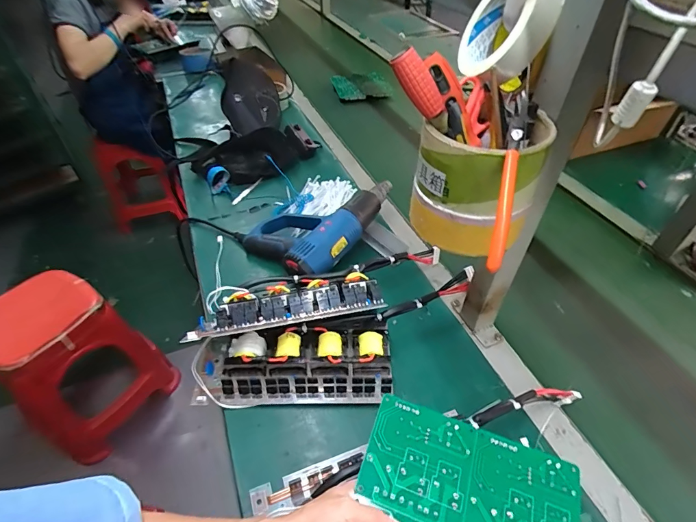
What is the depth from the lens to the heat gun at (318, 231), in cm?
77.4
